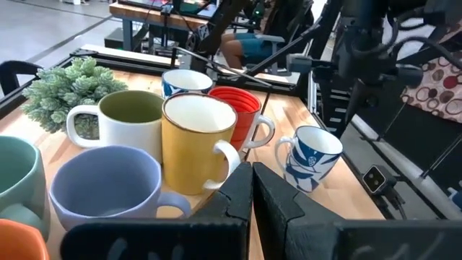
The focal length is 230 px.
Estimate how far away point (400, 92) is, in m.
2.179
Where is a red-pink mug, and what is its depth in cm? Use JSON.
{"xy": [236, 97], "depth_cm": 39.3}
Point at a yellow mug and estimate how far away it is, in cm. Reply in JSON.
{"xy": [199, 118], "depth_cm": 30.9}
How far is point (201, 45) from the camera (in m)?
0.674
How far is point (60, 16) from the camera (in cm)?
395.1
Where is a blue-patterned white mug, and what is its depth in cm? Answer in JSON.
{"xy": [307, 154], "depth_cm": 38.9}
